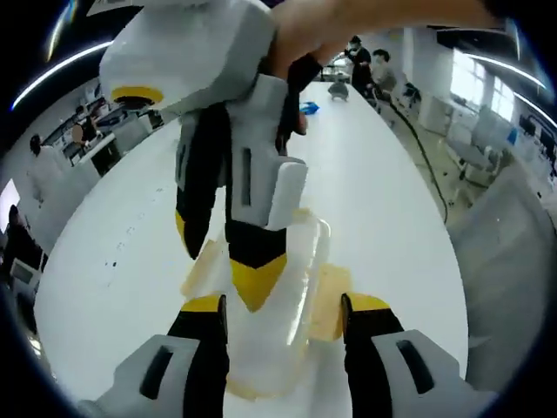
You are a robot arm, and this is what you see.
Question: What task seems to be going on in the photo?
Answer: Grippers are handling a pale, translucent item on a table.

Question: For this image, determine the depth of the surface at (409, 180). In meters, please.
Answer: Around 0.320 m.

Question: How far is the surface at (405, 71) from where the picture was taken? In meters, please.
Answer: The surface at (405, 71) sits about 2.389 m away.

Question: In the actual world, the surface at (405, 71) is how far from the white table near (383, 200)? In meters, please.
Answer: Around 4.233 m.

Question: Work out how far the white table near (383, 200) is from the camera's viewpoint. In meters, please.
Answer: That's 0.287 m.

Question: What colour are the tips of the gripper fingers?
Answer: Yellow

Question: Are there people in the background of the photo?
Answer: Yes, there are.

